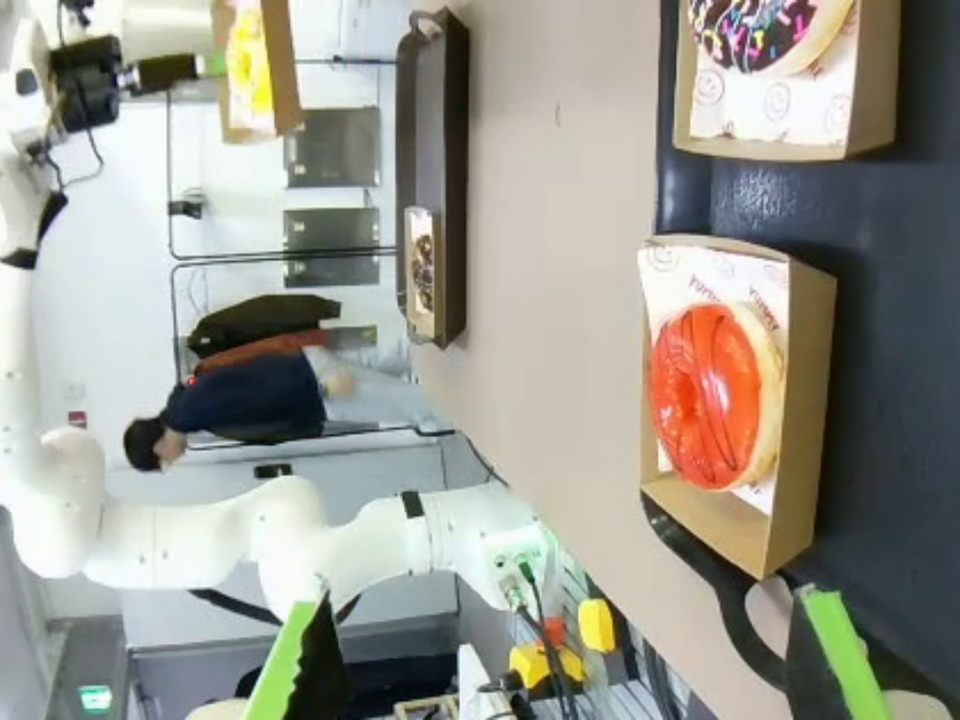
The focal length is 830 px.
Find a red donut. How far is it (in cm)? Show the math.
Position in the image: (714, 355)
Opposite edges: (716, 305), (716, 490)
Size in pixels = 490 - 305 = 185 px
Actual size ≈ 8.8 cm
Depth = focal length · actual size / size in pixels = 830 · 8.8 / 185 = 39.5 cm
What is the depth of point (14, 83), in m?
0.599
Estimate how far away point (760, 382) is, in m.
0.356
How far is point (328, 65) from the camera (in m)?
3.837
